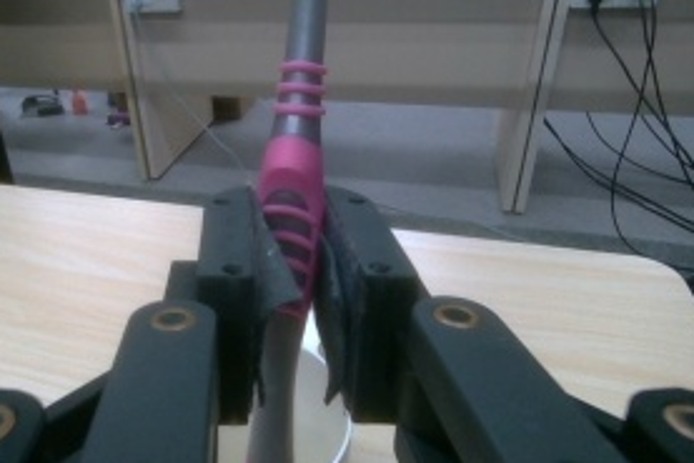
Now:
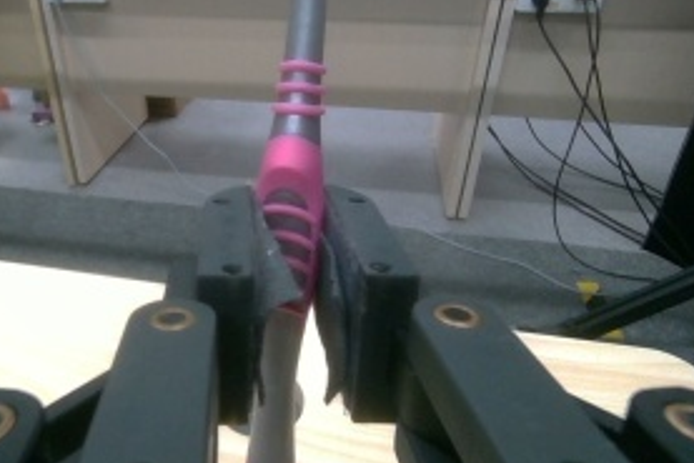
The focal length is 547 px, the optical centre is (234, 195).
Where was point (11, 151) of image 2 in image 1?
[90, 150]
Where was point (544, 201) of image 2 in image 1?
[604, 196]
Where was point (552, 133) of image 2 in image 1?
[612, 128]
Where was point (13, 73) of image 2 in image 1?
[96, 77]
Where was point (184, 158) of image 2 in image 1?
[247, 156]
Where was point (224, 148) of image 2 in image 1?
hidden
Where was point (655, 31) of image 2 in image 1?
out of view
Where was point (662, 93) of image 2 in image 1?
out of view
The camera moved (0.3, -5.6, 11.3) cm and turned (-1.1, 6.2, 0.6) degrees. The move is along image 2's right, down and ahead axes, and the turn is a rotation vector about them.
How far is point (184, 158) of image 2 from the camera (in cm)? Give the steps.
Match in image 1: (247, 156)
Lens distortion: small
With the camera's turn undone = (247, 156) rotated by (1.1, -6.2, -0.6) degrees = (187, 145)
Parallax in y = 145 − 158 = -13 px
Pixels from centre = 145 − 195 = -50 px
Depth = (focal length × move down − pixels from centre × move ahead) / parallax = (547 × (-5.6) − (-50) × 11.3) / (-13) = (-3063.2 − (-565)) / (-13) = -2498.2 / (-13) = 192.2 cm
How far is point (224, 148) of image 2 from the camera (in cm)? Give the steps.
Match in image 1: hidden, so can't triangulate
Depth ≈ 200.5 cm
